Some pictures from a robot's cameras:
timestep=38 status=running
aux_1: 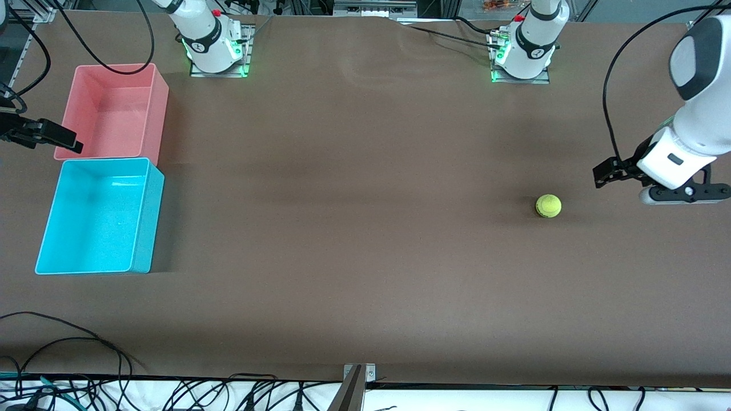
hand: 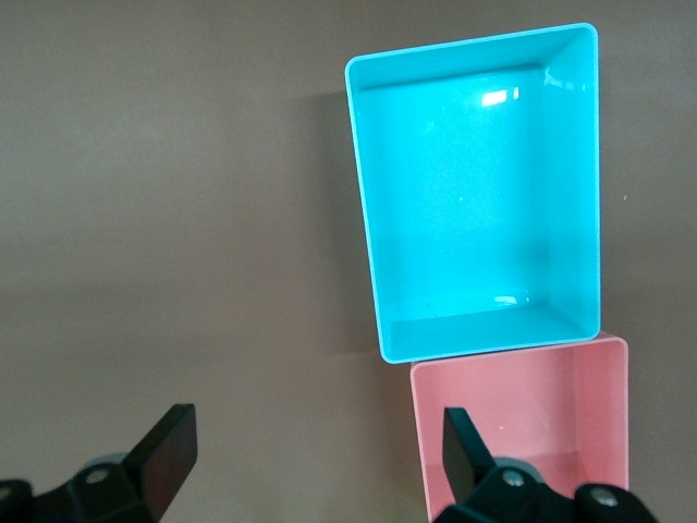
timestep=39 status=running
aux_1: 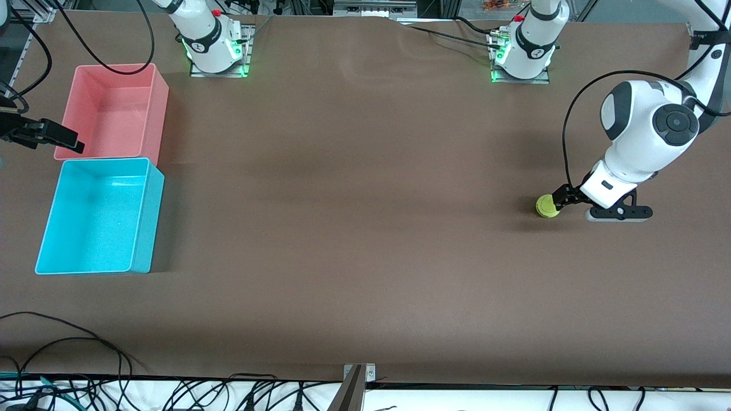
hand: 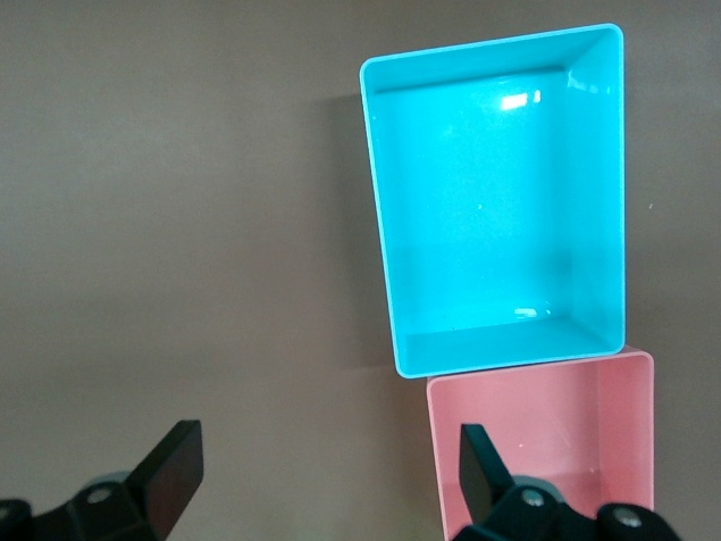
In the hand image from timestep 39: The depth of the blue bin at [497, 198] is 527 mm.
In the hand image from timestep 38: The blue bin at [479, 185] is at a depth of 526 mm.
